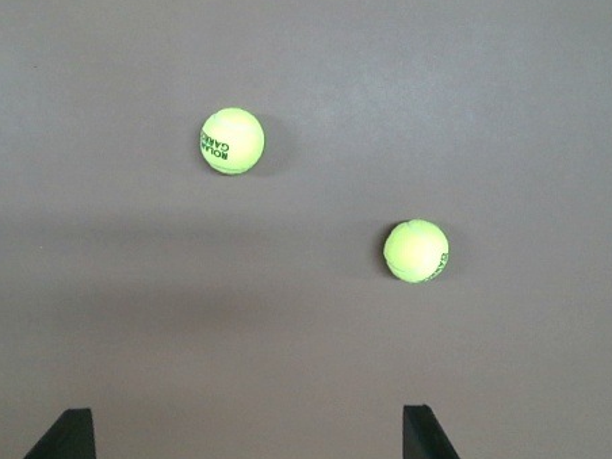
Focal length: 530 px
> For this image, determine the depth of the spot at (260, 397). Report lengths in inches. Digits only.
24.8
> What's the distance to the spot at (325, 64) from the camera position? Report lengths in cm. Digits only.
57.7
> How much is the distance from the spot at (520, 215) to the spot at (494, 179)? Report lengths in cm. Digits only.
5.2
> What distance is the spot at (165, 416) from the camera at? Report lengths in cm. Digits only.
63.0
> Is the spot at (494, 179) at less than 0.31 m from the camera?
No.
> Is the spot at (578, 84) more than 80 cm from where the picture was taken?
No.
